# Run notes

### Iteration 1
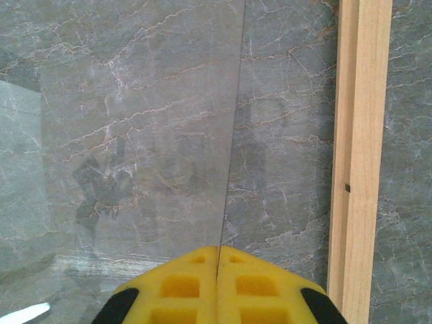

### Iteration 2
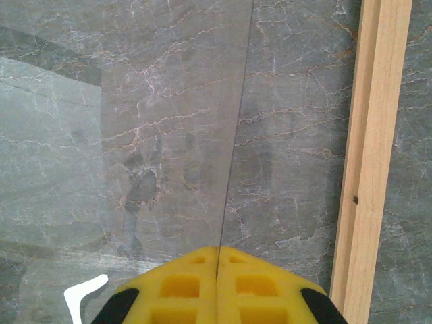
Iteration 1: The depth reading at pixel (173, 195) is 19.1 centimeters.
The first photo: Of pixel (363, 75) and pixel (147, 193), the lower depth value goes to pixel (363, 75).
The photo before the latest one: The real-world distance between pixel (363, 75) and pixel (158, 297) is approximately 15.3 centimeters.
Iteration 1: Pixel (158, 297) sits 6.2 centimeters from the camera.
